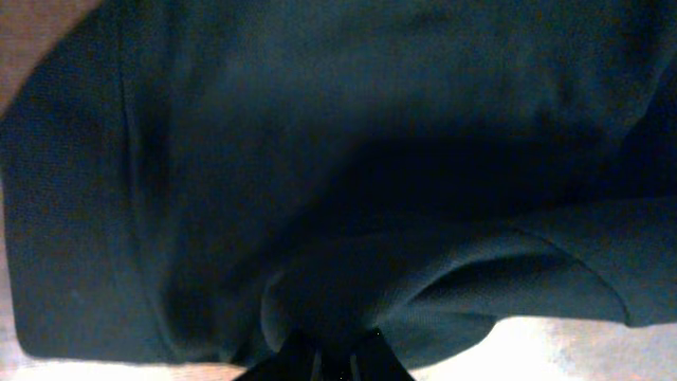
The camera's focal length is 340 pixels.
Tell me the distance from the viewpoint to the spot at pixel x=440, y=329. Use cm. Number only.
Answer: 16
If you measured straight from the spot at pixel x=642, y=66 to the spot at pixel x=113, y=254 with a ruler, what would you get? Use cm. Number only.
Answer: 25
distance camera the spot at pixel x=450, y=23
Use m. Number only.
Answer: 0.14
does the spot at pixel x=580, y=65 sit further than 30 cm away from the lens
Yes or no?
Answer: no
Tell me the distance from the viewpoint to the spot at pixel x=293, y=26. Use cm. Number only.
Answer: 13
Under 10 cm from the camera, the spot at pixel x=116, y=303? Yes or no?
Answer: no
